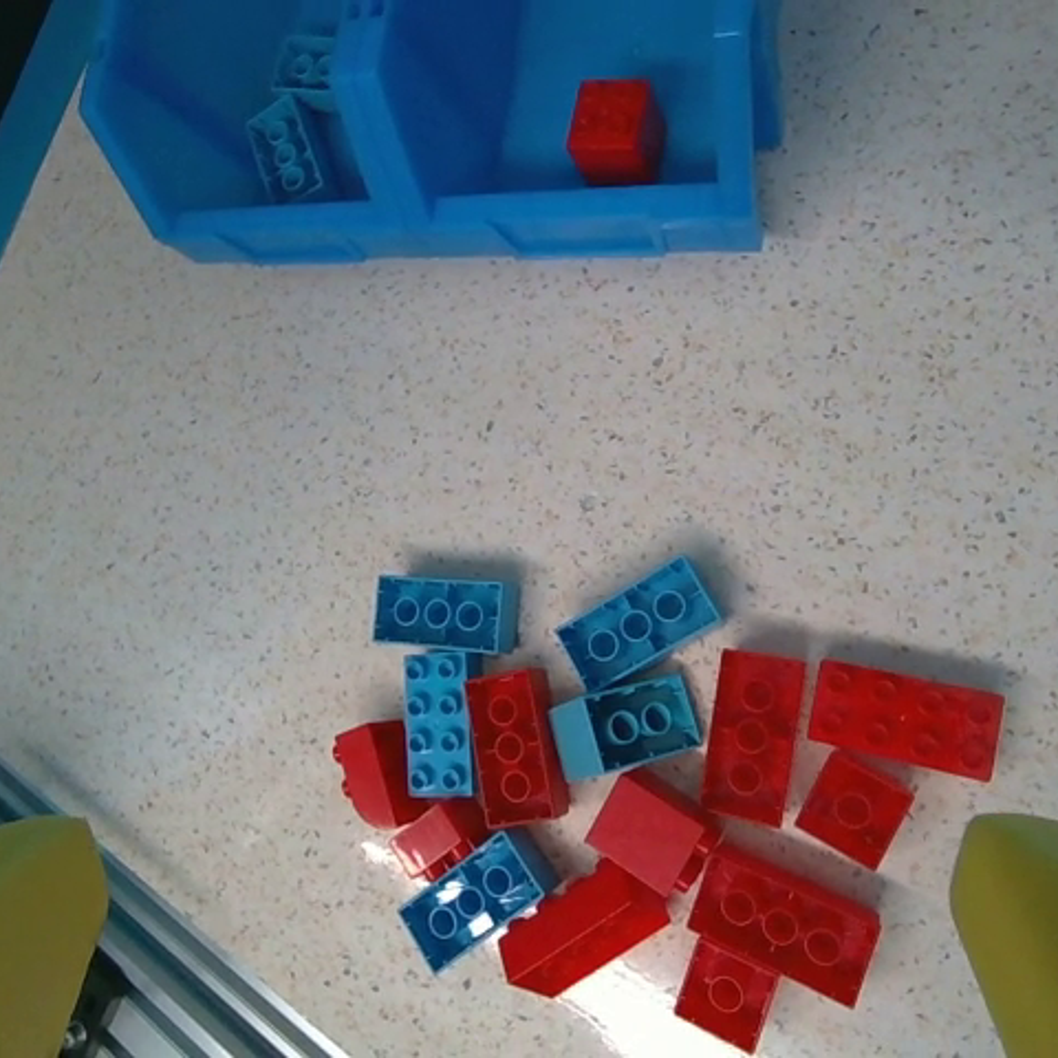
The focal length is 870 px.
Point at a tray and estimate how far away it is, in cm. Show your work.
Location: (444, 228)
Edge pixels: (91, 132), (781, 132)
Span in the image = 781 - 91 = 690 px
Actual span: about 31.6 cm
Depth = focal length * actual span / span in the image = 870 * 31.6 / 690 = 39.8 cm
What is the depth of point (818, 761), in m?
0.341
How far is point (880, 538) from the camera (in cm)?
34.6
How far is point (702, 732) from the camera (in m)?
0.360
